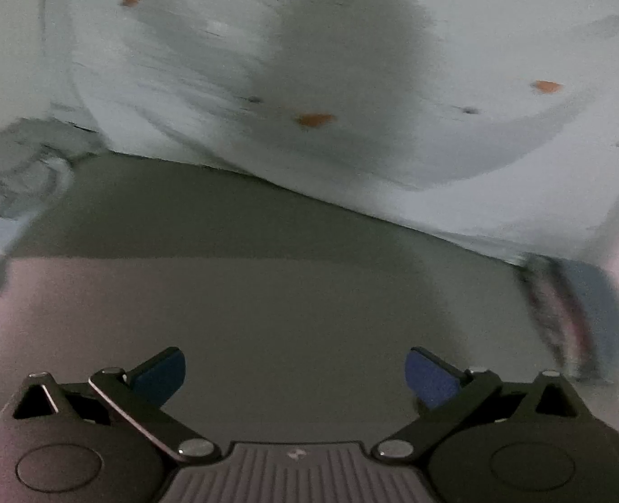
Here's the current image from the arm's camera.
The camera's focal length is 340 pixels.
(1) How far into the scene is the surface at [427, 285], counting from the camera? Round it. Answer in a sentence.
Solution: Relative to the camera, the surface at [427, 285] sits at a depth of 60 centimetres.
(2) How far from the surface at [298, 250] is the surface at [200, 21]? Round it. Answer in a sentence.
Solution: The surface at [298, 250] lies at a distance from the surface at [200, 21] of about 46 centimetres.
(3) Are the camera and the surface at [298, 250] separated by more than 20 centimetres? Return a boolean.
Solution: true
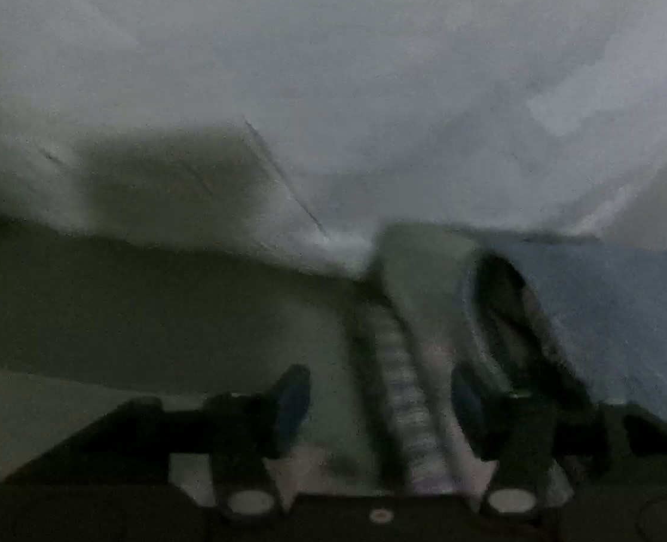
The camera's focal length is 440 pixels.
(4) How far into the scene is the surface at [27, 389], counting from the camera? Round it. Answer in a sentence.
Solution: Relative to the camera, the surface at [27, 389] sits at a depth of 16 centimetres.
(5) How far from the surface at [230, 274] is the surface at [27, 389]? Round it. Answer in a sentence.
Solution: The surface at [230, 274] lies at a distance from the surface at [27, 389] of about 13 centimetres.
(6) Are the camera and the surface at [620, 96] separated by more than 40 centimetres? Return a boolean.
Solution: false
